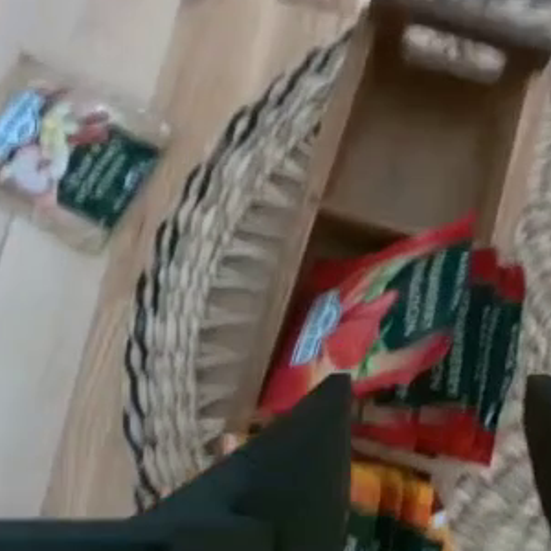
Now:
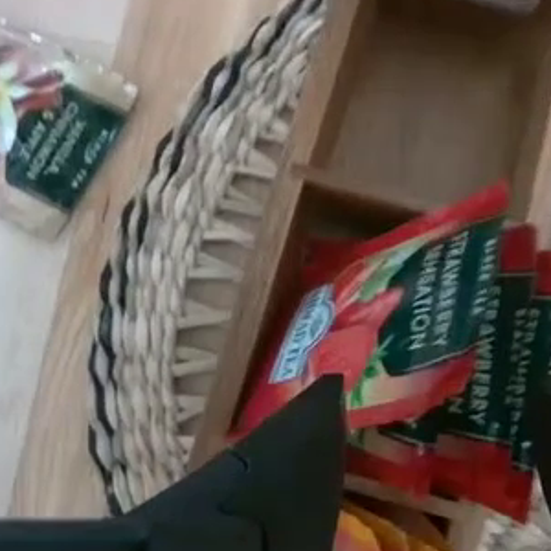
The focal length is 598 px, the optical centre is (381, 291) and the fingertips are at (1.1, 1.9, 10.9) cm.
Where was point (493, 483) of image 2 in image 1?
[463, 441]
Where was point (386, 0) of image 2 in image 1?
[380, 69]
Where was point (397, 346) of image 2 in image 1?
[392, 335]
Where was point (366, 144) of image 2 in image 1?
[363, 181]
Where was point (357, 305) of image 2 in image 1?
[360, 304]
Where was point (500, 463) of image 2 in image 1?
[469, 425]
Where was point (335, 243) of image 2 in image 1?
[339, 257]
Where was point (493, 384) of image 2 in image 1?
[464, 365]
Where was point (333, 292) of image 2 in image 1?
[339, 295]
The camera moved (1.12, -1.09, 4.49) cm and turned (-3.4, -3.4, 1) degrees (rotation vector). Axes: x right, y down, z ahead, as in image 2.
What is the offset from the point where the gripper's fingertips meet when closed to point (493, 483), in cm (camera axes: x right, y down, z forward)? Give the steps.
In image 1: (463, 441)
Lens distortion: small
Without the rotation = (463, 441) rotated by (3.4, 3.4, -1) degrees = (500, 403)
Parallax in y = 403 - 483 = -80 px
Pixels from centre = 403 - 291 = 112 px
Depth = (focal length · move down - pixels from centre · move ahead) / parallax = (598 · (-1.09) - 112 · 4.49) / (-80) = (-651.82 - 502.88) / (-80) = -1154.7 / (-80) = 14.4 cm
Right of the camera = (x - centre x) · depth / focal length = (493 - 381) · 14.4 / 598 = 2.7 cm
Down from the camera = (y - centre y) · depth / focal length = (483 - 291) · 14.4 / 598 = 4.6 cm
Offset = (right, down, depth) - fingertips = (2.7, 4.6, 14.4) - (1.1, 1.9, 10.9) = (1.6, 2.7, 3.5) cm
Between the fingers? no
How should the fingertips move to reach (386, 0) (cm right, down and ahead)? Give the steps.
In image 1: (380, 69)
Lens distortion: small
Without the rotation = (380, 69) rotated by (3.4, 3.4, -1) degrees = (412, 27)
Parallax in y = 27 - 0 = 27 px
Pixels from centre = 27 - 291 = -264 px
Depth = (focal length · move down - pixels from centre · move ahead) / parallax = (598 · (-1.09) - (-264) · 4.49) / 27 = (-651.82 - (-1185.36)) / 27 = 533.54 / 27 = 19.8 cm
Right of the camera = (x - centre x) · depth / focal length = (386 - 381) · 19.8 / 598 = 0.2 cm
Down from the camera = (y - centre y) · depth / focal length = (0 - 291) · 19.8 / 598 = -9.6 cm
Offset = (right, down, depth) - fingertips = (0.2, -9.6, 19.8) - (1.1, 1.9, 10.9) = (-0.9, -11.5, 8.9) cm
Between the fingers? no
